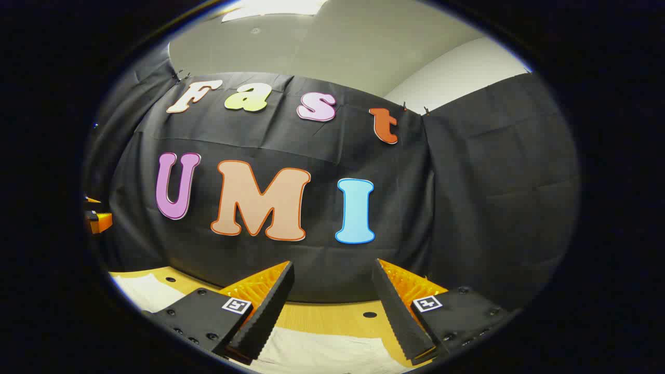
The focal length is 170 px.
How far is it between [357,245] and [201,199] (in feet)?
2.085

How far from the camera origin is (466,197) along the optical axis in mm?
616

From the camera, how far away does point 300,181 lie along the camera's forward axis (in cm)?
59.0

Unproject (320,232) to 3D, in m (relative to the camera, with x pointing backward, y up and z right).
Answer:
(-0.585, -0.171, -0.046)

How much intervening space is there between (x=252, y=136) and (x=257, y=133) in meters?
0.026

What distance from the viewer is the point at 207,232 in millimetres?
462

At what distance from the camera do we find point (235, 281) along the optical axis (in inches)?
18.46

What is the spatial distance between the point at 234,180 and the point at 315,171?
0.306 meters

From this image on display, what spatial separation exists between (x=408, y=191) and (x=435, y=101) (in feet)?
3.437

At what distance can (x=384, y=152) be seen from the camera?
0.760 m

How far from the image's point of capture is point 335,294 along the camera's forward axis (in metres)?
0.564

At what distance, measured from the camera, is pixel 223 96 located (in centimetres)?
57.5

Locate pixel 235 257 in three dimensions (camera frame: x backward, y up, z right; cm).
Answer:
(-48.3, -27.5, -35.7)

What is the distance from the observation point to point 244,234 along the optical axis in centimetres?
50.5

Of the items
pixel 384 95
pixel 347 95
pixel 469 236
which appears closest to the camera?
pixel 469 236

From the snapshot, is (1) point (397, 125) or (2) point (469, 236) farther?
(1) point (397, 125)

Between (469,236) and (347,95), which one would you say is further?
(347,95)

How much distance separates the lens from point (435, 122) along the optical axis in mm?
852

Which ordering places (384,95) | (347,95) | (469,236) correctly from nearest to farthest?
(469,236), (347,95), (384,95)

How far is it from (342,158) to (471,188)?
0.654m

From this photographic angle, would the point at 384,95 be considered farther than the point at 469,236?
Yes

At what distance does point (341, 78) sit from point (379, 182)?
1.768 meters

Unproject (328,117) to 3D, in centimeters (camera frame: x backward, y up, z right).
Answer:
(-70.0, 38.6, -2.2)
